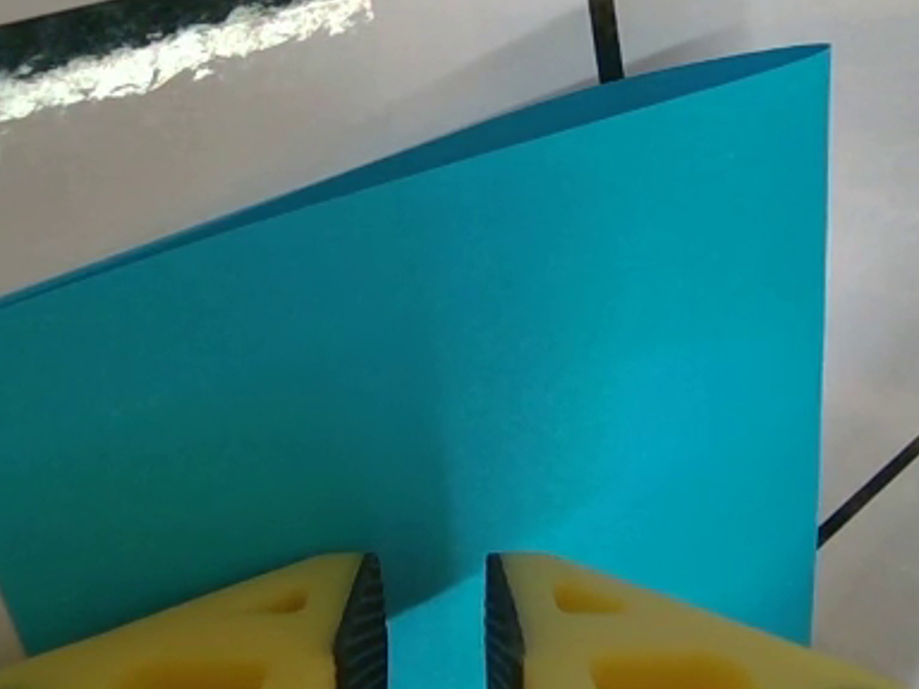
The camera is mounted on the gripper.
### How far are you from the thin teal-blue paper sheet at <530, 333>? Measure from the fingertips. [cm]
2.8 centimetres

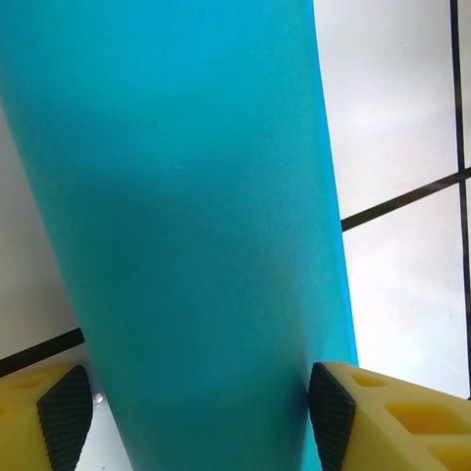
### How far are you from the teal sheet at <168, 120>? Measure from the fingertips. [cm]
6.0 centimetres

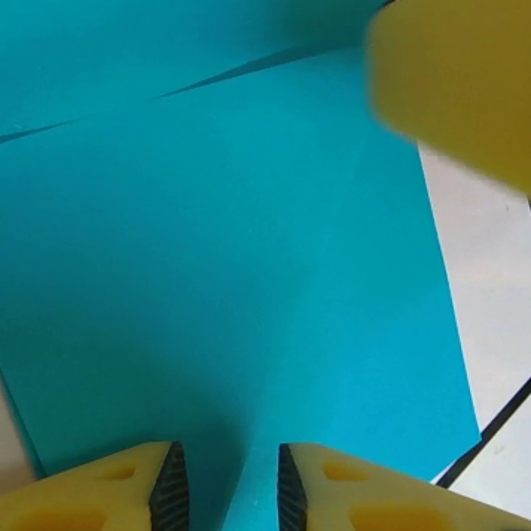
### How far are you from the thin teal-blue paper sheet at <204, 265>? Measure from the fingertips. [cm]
3.3 centimetres

